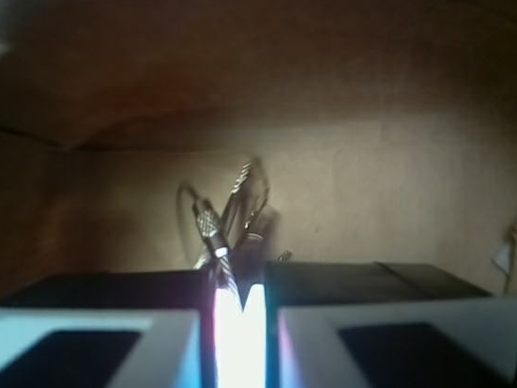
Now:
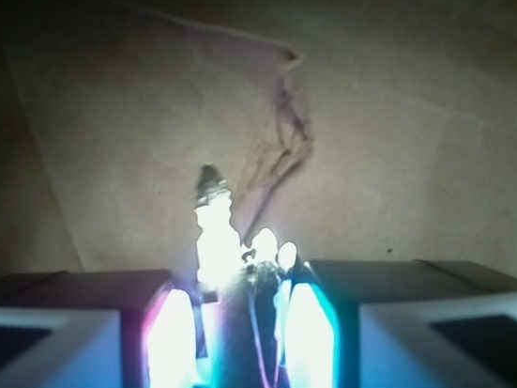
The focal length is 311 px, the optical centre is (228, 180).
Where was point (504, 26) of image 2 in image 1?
[352, 91]
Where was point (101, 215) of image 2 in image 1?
[187, 252]
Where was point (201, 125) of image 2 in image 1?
[216, 199]
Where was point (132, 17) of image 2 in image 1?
[171, 158]
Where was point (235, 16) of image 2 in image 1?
[215, 141]
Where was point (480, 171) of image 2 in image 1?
[362, 174]
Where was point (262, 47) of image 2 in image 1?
[232, 152]
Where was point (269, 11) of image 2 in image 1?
[230, 133]
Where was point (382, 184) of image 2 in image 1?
[308, 199]
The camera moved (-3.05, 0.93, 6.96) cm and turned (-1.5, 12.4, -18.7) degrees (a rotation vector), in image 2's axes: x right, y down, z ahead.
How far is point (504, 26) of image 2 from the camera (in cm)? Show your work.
Same point in image 1: (352, 91)
Lens distortion: too large to triangulate
Estimated depth ≈ 6.3 cm
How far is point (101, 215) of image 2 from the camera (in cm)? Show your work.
Same point in image 1: (187, 252)
Lens distortion: small
Corrected for the turn = (187, 252) rotated by (1.5, -12.4, 18.7) degrees = (96, 219)
Parallax in x = 96 - 101 = -5 px, too small to triangulate
Estimated depth ≈ 6.0 cm
